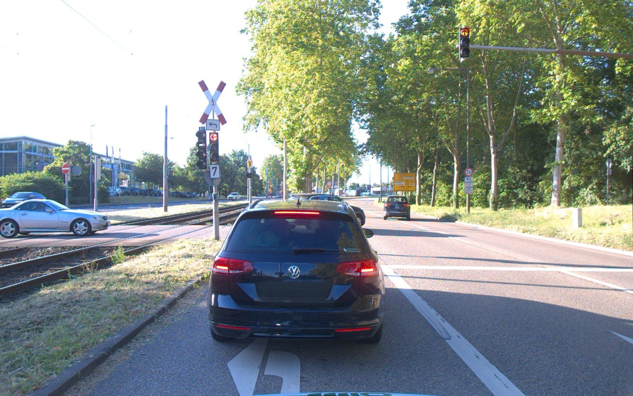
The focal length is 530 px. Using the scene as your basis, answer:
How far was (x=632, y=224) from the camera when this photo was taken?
1945cm

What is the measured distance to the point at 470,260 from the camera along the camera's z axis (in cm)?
1307

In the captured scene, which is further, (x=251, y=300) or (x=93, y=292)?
(x=93, y=292)

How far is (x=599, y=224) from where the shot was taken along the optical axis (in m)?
21.2

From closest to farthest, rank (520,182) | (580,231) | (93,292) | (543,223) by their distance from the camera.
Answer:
(93,292)
(580,231)
(543,223)
(520,182)

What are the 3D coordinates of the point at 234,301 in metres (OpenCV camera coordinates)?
(-0.78, 0.90, 4.76)

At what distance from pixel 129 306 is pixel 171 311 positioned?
53cm

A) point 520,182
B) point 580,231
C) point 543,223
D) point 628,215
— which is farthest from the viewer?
point 520,182

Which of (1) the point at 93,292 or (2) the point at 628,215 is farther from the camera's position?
(2) the point at 628,215

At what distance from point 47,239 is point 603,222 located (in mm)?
20957

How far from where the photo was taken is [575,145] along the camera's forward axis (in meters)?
37.5

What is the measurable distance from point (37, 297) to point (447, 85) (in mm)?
56425

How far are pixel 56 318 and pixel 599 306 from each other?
285 inches

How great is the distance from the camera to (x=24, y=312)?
640 centimetres

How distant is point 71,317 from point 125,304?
692mm

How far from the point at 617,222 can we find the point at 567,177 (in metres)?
18.1

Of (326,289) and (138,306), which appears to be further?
(138,306)

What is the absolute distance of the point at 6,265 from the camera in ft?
40.5

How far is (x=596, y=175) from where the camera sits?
35.9m

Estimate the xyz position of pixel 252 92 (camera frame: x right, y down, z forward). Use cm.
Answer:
(-810, -1136, 6190)

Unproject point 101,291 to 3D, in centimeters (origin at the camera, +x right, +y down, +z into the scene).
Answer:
(-309, 130, 747)

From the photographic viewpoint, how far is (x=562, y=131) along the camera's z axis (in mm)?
31529

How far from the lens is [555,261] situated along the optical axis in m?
13.1
